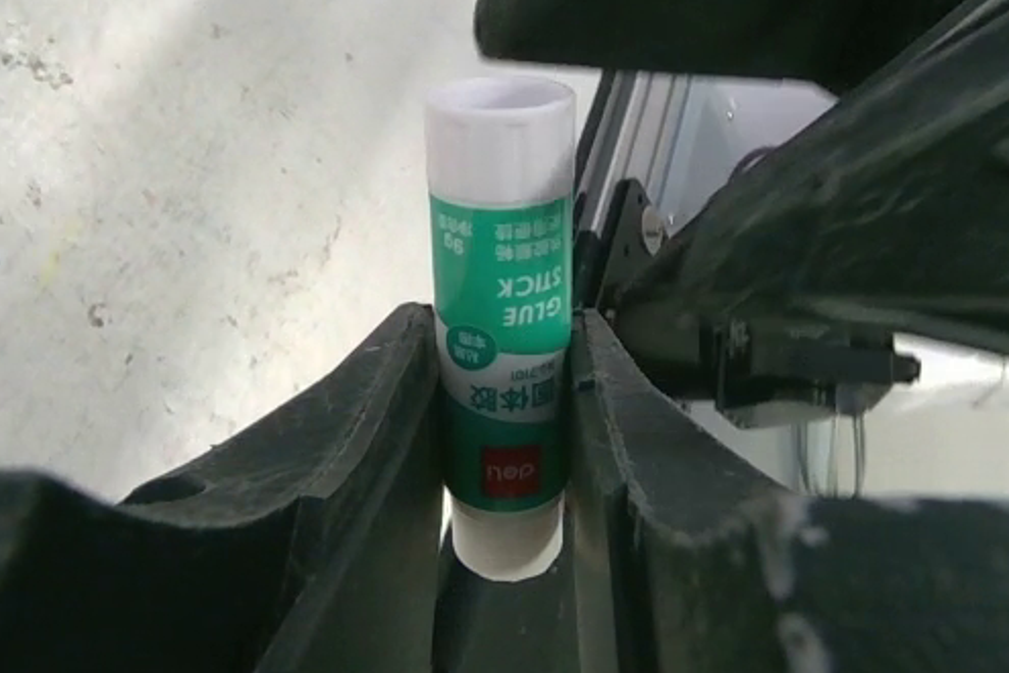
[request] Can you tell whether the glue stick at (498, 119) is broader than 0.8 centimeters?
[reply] yep
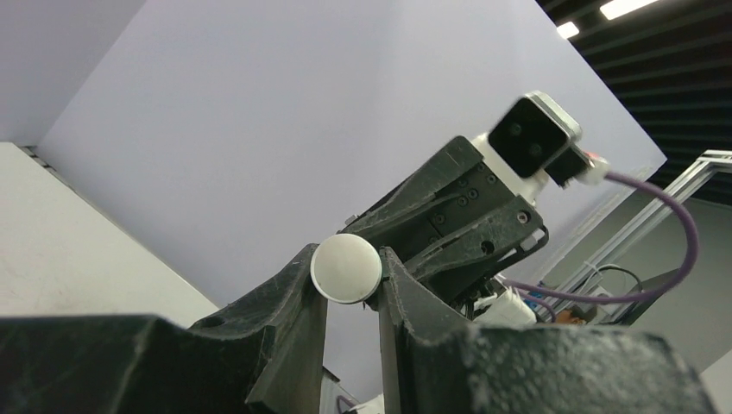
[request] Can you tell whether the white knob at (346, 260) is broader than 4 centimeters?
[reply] nope
